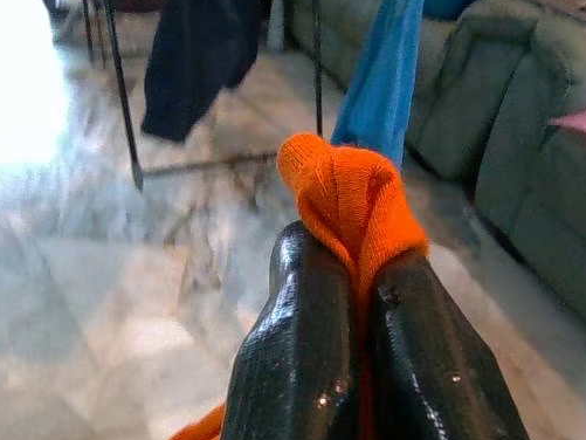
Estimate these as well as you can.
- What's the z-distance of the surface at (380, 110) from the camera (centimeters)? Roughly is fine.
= 87
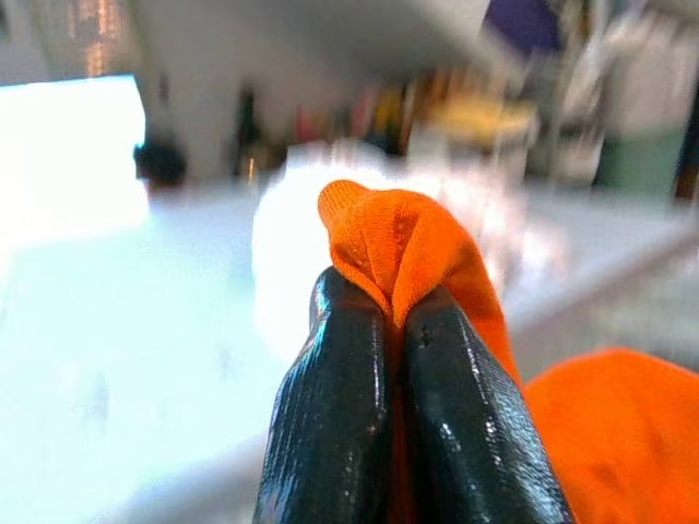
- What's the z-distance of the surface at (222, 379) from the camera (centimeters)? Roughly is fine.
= 34
